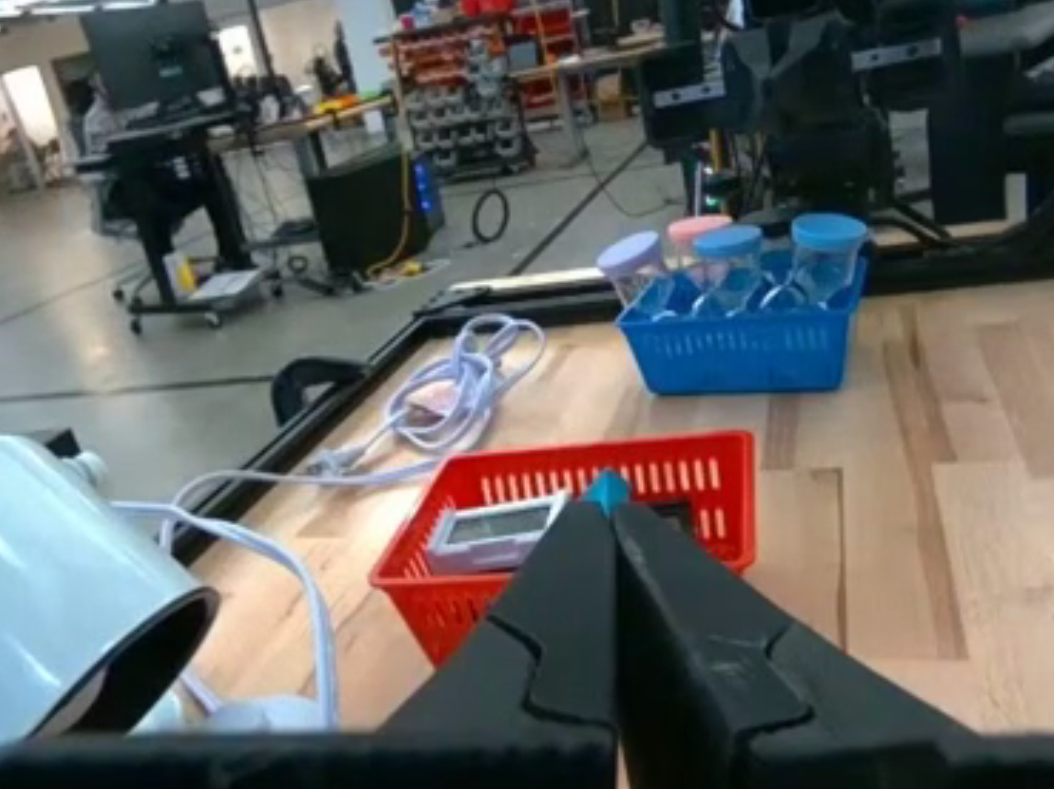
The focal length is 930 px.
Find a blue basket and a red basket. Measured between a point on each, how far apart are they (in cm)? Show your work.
Blue basket: pixel (756, 351), depth ≈ 58.8 cm
Red basket: pixel (690, 468), depth ≈ 43.3 cm
Gap in the image plane ≈ 9.0 cm
Depth gap = 58.8 − 43.3 = 15.5 cm
Distance = √(gap in the image plane² + depth gap²) = √(9.0² + 15.5²) = 17.9 cm
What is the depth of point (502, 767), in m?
0.036
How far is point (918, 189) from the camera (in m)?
1.018
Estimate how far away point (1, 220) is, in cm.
557.0
